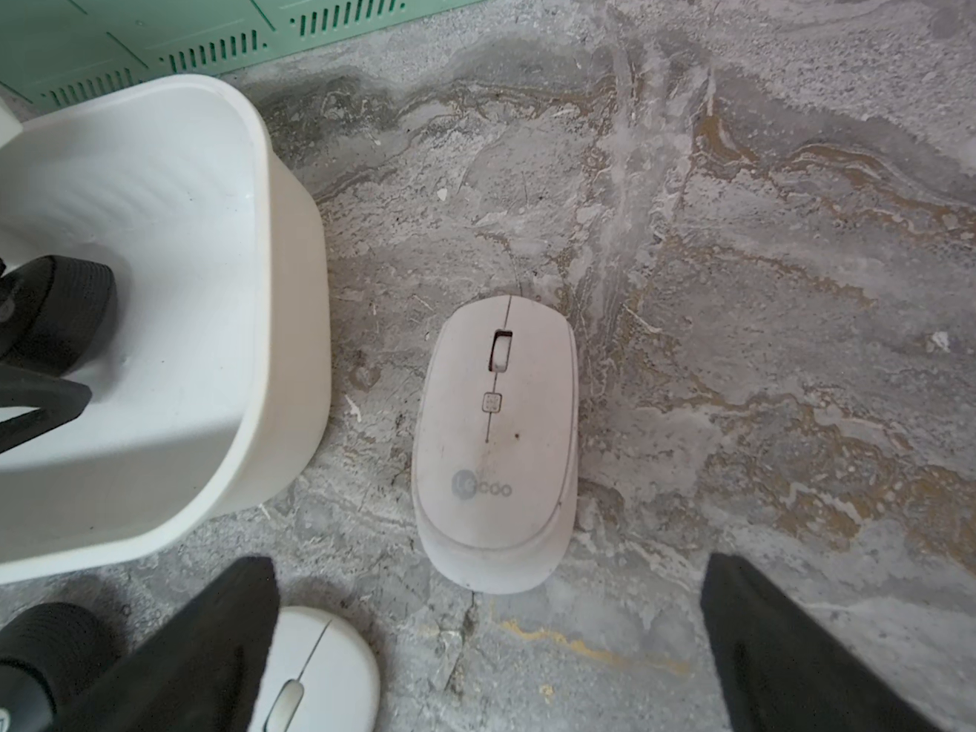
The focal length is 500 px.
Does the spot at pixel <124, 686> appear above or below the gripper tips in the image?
below
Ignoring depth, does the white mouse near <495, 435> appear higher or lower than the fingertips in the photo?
higher
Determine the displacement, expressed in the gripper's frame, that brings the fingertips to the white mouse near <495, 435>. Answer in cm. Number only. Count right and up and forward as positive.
(-0.1, -2.9, 7.2)
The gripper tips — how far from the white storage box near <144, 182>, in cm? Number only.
25.0
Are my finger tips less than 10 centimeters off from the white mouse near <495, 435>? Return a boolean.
true
